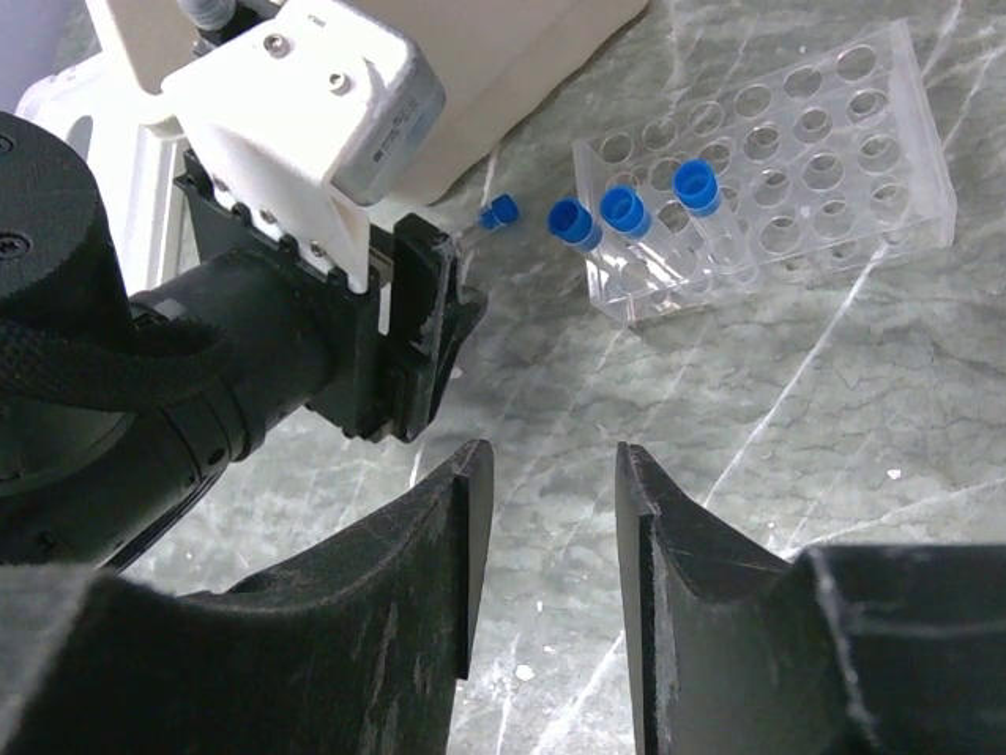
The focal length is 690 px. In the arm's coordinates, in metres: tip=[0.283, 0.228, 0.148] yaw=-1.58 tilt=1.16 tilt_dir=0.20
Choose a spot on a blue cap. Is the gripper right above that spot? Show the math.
Blue cap: at (694, 177)
Going straight down, the gripper lands at: (720, 498)
Gap right in the image ≈ 0.018 m (measured parallel to the ground, though from here the point appears left of the landing spot)
Gap up in the image ≈ 0.092 m
Image right, in the arm's axes = (cos(yaw), sin(yaw)) = (cos(-1.58), sin(-1.58)) = (-0.009, -1.000)
Image up, in the arm's axes = (-sin(yaw), cos(yaw)) = (1.000, -0.009)
Move = gap right · image right + gap up · image up = 0.018 · (-0.009, -1.000) + 0.092 · (1.000, -0.009) = (0.092, -0.019) m
New position = tip + move = (0.283, 0.228) + (0.092, -0.019) = (0.375, 0.209) m
Distance to move = √(0.092² + (-0.019)²) = 0.094 m
Lined up (within 0.02 m)? 0.094 ≥ 0.02, so no
